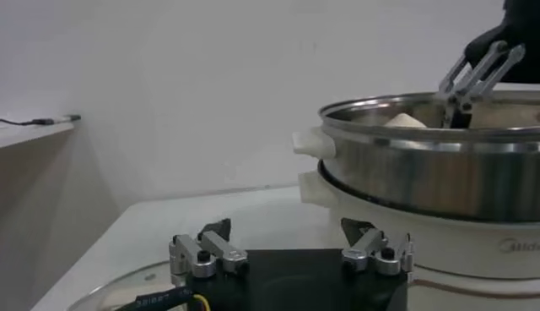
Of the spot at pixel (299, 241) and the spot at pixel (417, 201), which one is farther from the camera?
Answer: the spot at pixel (299, 241)
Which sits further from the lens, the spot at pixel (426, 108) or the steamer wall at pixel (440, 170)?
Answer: the spot at pixel (426, 108)
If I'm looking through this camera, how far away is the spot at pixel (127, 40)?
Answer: 23.1 inches
